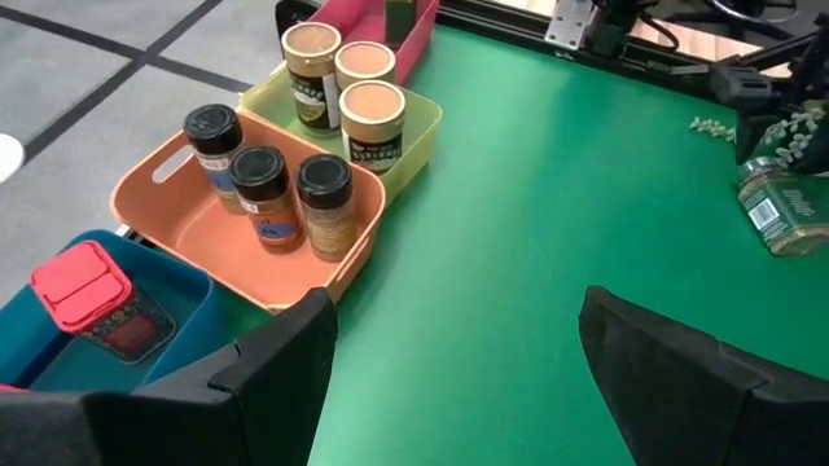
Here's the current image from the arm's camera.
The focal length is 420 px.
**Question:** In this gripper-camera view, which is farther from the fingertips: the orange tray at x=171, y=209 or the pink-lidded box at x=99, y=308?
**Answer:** orange tray

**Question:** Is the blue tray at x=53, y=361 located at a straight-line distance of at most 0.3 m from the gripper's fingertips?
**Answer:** Nope

